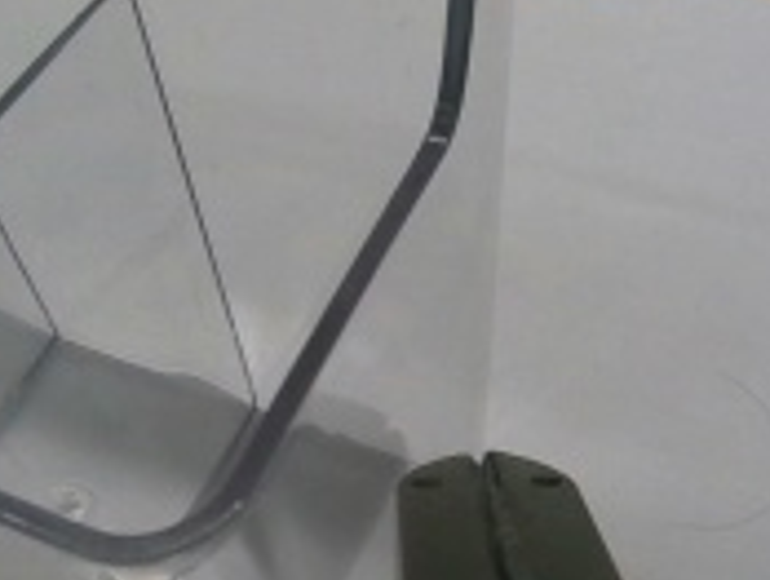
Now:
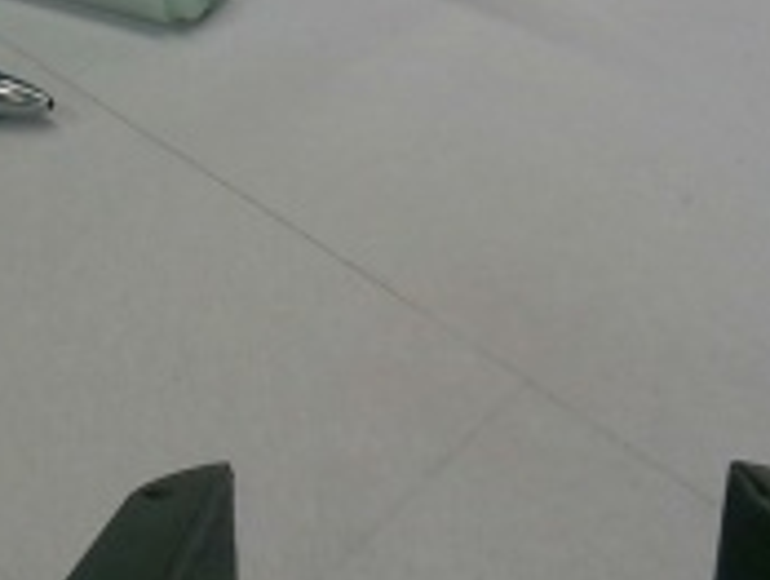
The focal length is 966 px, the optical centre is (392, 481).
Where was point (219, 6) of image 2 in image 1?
out of view
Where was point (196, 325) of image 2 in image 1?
out of view
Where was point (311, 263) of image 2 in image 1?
out of view
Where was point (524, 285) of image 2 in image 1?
out of view
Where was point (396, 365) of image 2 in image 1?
out of view
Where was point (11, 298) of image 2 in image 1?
out of view
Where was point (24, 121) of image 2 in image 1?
out of view
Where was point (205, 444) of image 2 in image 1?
out of view
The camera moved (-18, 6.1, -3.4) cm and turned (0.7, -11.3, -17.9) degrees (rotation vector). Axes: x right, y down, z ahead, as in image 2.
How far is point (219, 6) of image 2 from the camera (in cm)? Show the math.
Same point in image 1: out of view, so can't triangulate
Estimated depth ~ 25.7 cm
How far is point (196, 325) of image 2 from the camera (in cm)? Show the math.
Same point in image 1: out of view, so can't triangulate
Estimated depth ~ 19.7 cm
